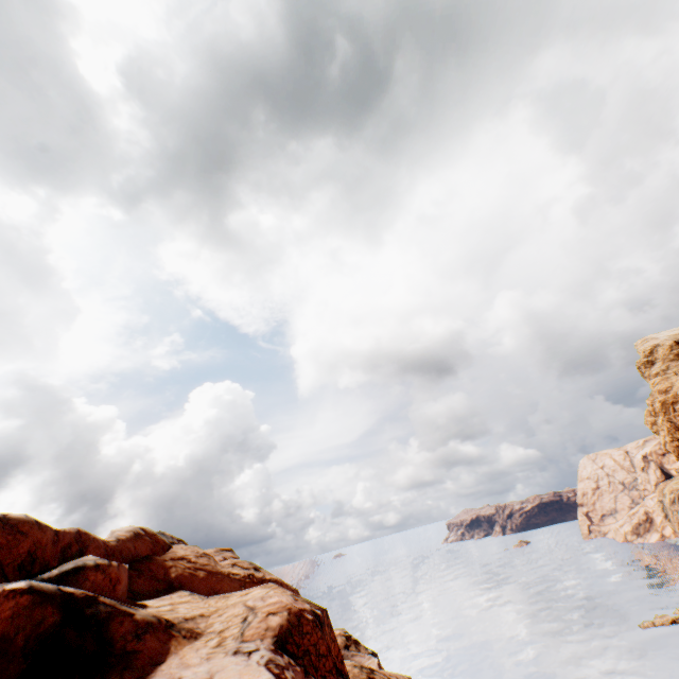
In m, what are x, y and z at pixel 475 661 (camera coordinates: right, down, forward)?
(25.00, 59.04, 62.25)

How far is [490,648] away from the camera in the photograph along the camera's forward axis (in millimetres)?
65375

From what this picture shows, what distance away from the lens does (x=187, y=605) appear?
70.9 ft

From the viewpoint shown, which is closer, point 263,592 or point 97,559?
point 97,559

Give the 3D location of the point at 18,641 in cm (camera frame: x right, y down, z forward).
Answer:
(-1297, 1220, 1372)

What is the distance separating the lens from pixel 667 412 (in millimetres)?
51281

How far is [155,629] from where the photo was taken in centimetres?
1728

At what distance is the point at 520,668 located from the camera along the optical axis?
183 feet

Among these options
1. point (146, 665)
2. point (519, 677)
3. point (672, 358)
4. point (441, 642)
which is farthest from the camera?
point (441, 642)

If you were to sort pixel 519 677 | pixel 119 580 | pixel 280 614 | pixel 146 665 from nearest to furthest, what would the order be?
pixel 146 665 < pixel 280 614 < pixel 119 580 < pixel 519 677

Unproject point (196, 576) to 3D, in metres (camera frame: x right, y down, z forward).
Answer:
(-11.94, 19.84, 28.41)

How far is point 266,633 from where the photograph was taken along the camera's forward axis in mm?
17688

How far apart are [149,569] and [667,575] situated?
352 ft

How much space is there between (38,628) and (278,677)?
33.6 ft

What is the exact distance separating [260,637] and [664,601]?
88368mm

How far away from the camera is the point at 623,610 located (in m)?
65.6

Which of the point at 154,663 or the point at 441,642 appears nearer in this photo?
the point at 154,663

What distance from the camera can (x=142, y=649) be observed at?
15.9 m

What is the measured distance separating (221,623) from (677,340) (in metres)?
79.0

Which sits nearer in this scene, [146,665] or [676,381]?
[146,665]

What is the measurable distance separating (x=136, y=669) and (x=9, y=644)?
16.5 ft

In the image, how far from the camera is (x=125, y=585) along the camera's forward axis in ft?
72.2

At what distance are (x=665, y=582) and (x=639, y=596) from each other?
8799mm
